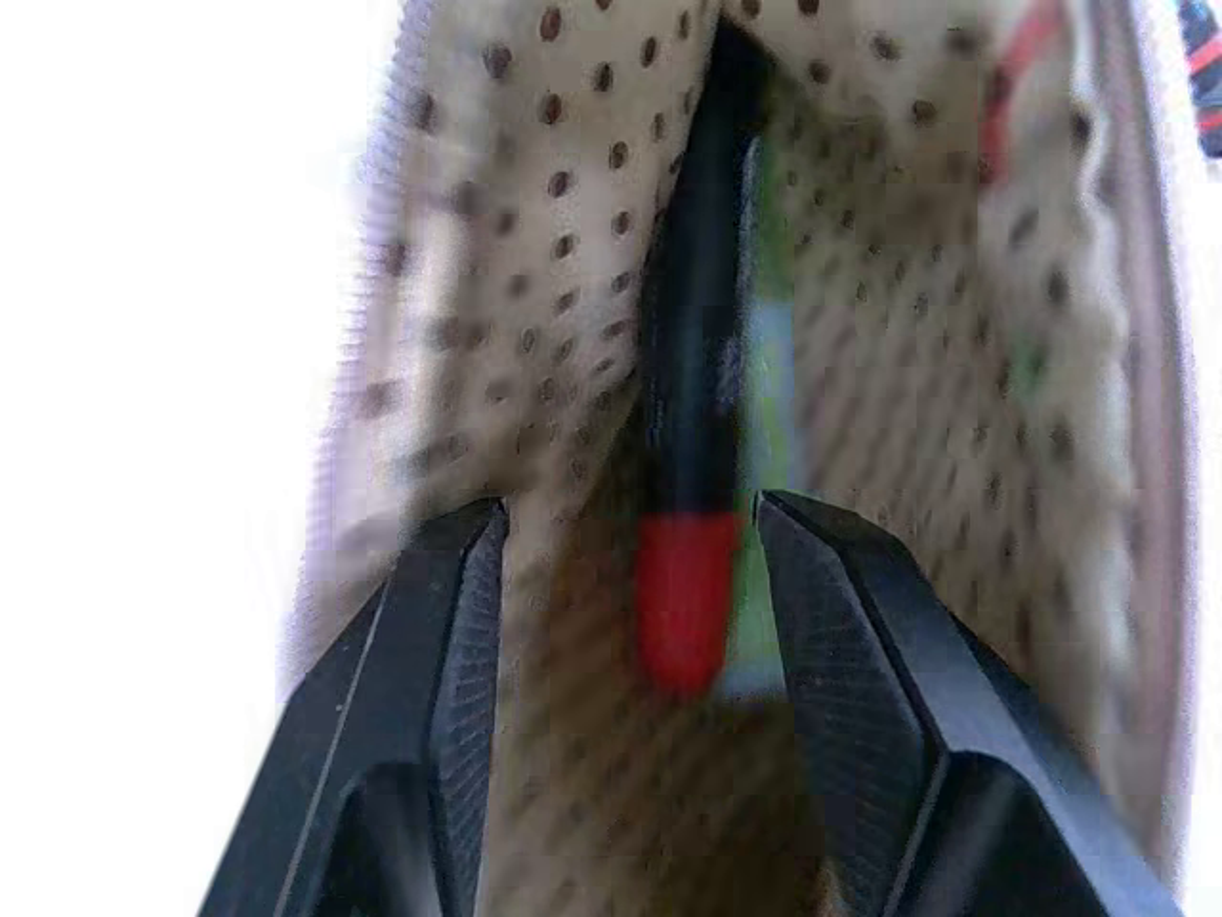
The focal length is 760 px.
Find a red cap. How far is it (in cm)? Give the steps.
Pixel: (684, 553)
Edge pixels: (672, 693), (690, 514)
Span in the image = sqrt((690 - 672)^2 + (693 - 514)^2) = 180 px
Actual span ≈ 3.3 cm
Depth = focal length * actual span / span in the image = 760 * 3.3 / 180 = 13.9 cm
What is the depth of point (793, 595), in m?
0.09
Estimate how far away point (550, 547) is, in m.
0.12
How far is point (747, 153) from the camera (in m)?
0.13
